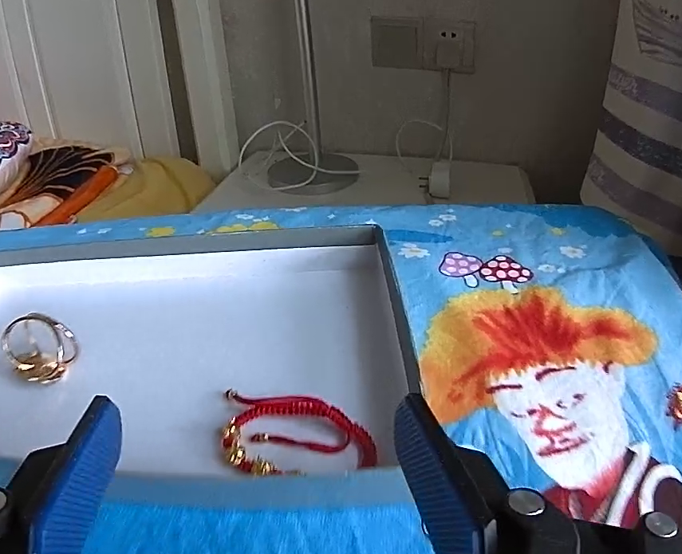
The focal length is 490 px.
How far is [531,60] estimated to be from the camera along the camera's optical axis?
2.358ft

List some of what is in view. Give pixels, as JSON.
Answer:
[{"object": "gold bangle", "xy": [38, 351]}, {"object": "white-lined grey tray", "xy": [388, 300]}]

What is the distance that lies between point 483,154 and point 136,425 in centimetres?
76.4

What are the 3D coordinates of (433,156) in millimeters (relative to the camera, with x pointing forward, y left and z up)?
(843, -167, 210)

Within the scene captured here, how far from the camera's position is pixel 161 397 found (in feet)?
0.737

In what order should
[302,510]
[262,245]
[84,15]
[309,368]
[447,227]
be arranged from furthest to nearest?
[84,15] → [447,227] → [262,245] → [309,368] → [302,510]

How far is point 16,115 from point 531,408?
117.5 cm

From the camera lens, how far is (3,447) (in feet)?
0.626

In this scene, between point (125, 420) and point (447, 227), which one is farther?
point (447, 227)

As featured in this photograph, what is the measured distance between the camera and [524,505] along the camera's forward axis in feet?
0.247

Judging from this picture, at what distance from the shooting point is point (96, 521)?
0.168 metres

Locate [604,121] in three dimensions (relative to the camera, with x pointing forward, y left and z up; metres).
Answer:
(0.536, -0.339, 0.192)

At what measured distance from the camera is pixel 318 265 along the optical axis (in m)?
0.304

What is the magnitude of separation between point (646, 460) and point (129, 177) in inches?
33.60

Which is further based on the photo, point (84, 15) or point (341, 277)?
point (84, 15)

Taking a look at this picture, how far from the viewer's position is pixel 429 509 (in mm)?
89

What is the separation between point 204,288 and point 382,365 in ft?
0.394

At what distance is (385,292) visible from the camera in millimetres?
277
